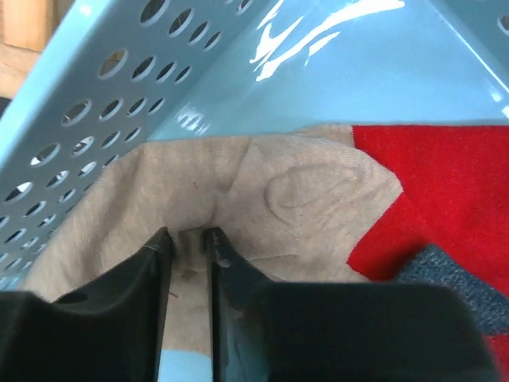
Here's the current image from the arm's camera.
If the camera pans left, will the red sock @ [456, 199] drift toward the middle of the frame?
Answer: No
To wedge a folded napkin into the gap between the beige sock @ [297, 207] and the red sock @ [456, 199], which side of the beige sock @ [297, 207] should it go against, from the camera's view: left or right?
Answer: Right
